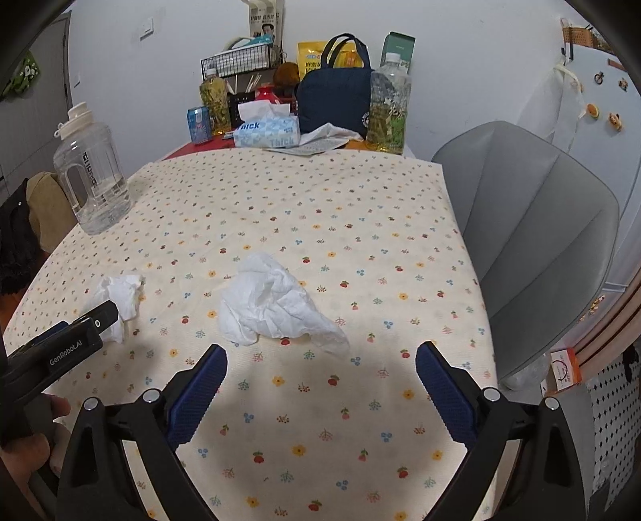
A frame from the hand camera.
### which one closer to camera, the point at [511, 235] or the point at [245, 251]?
The point at [245, 251].

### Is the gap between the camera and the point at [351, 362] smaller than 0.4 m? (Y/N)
Y.

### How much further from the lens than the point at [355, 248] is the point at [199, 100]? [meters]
Approx. 0.494 m.

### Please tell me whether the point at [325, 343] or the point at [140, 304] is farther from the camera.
The point at [140, 304].

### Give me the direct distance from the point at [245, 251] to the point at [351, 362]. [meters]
Approx. 0.153 m.

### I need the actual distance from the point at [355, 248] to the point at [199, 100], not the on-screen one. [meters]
Approx. 1.011 m.

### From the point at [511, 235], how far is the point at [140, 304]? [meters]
Approx. 0.637 m.

